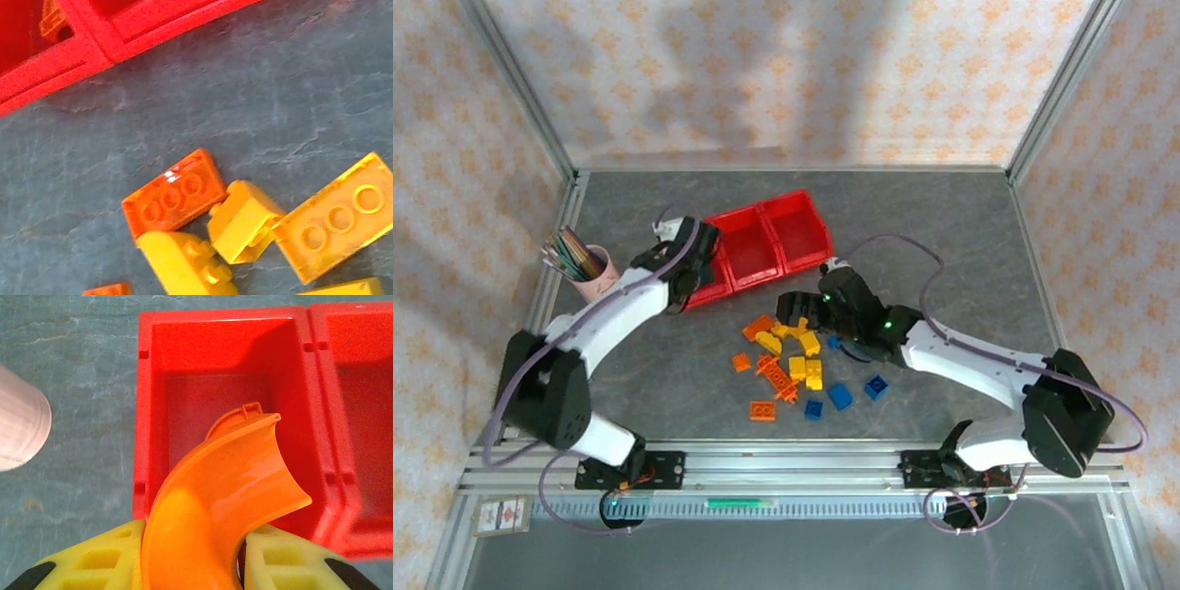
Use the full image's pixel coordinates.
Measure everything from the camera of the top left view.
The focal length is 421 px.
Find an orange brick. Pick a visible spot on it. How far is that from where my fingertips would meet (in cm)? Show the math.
Where the fingertips would meet: at (198, 283), depth ≈ 9.3 cm
Orange brick: at (174, 193), depth ≈ 25.1 cm
Ahead = object depth − fingertip depth = 25.1 − 9.3 = 15.8 cm
Right of the fingertips ≈ -1.4 cm
Down from the fingertips ≈ 0.5 cm
Distance = √(ahead² + right² + down²) = √(15.8² + (-1.4)² + 0.5²) = 15.9 cm
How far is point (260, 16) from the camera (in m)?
0.260
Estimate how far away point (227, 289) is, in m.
0.216
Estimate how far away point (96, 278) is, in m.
0.276
